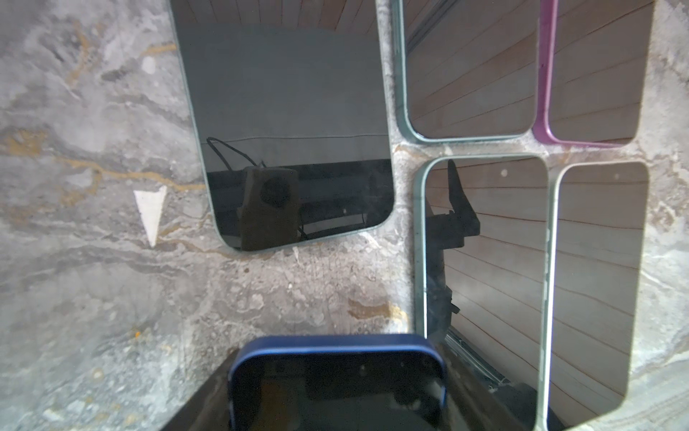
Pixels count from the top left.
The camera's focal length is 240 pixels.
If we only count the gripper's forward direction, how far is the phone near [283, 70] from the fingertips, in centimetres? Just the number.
3.6
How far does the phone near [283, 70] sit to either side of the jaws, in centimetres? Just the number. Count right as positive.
-1.9
